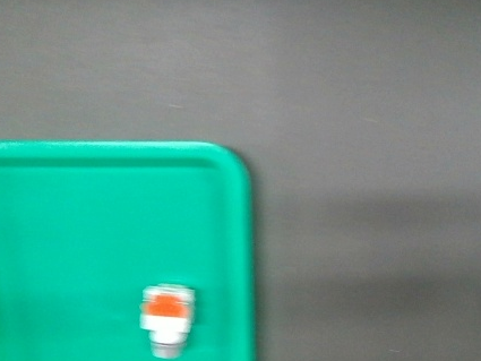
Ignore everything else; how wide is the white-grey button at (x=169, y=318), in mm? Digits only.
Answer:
45
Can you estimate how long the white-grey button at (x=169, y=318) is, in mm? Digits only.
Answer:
67
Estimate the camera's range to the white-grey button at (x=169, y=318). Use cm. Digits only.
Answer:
38.8
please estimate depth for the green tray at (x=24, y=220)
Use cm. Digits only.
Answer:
39.5
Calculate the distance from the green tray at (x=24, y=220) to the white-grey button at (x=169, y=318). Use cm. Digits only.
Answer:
16.0
